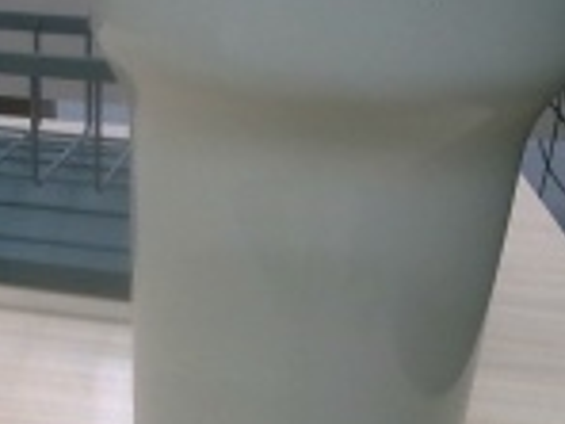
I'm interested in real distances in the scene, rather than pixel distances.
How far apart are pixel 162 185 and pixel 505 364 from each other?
22.3 centimetres

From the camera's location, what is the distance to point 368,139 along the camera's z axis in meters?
0.134

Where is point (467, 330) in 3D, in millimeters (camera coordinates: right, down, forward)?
(35, 23, 167)

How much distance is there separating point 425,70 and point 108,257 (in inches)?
9.97

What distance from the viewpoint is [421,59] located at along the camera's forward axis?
0.415ft

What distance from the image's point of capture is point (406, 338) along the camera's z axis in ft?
0.512

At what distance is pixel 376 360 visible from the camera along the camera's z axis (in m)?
0.156

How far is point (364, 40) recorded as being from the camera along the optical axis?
12.4 centimetres

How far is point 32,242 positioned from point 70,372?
8.4cm

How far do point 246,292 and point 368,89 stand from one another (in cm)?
4.5

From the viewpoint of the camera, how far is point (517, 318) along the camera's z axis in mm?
374

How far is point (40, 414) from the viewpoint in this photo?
27.7 centimetres

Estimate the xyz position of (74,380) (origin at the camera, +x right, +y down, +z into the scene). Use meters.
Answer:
(-0.076, 0.062, 0.298)

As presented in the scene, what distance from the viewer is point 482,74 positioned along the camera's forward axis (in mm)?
131

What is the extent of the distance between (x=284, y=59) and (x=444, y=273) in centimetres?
5.1

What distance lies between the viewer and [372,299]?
15.0cm

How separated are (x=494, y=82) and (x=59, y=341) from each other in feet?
0.764

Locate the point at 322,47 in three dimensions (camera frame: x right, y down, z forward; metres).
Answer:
(0.006, -0.024, 0.125)
